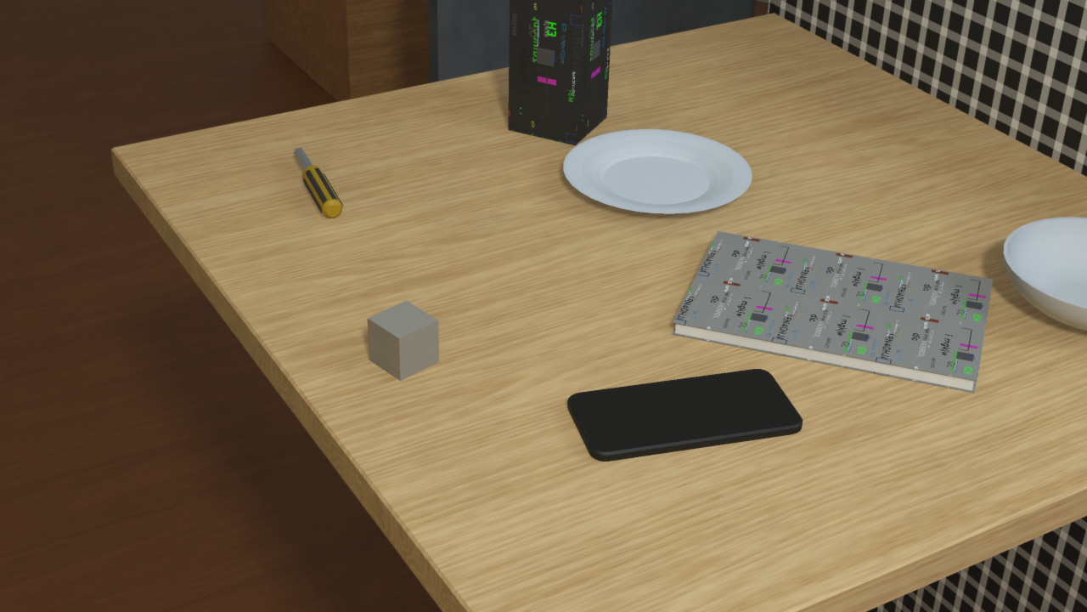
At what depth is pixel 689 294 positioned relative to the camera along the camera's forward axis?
1179mm

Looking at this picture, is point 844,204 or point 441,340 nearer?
point 441,340

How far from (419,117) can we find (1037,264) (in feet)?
1.94

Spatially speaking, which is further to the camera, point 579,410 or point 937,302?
point 937,302

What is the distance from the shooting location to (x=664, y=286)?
1211mm

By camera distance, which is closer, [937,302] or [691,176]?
[937,302]

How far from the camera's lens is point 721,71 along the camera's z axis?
5.201 ft

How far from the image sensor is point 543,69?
55.17 inches

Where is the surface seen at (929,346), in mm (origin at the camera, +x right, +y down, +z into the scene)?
(284, 30, 1124)

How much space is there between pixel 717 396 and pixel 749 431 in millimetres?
44

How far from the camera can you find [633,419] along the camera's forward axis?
1.04 m

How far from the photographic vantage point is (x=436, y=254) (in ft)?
4.08

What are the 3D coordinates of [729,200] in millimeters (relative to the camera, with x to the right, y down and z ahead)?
(160, -91, 1308)

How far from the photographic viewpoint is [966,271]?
1242 mm

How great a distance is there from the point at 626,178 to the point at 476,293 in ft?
0.77

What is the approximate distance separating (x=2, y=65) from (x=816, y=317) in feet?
10.60

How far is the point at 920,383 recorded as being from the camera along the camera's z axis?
1.10 metres

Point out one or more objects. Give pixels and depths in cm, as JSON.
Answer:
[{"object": "book", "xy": [839, 310], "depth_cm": 116.4}, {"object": "phone", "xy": [683, 414], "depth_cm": 104.8}]
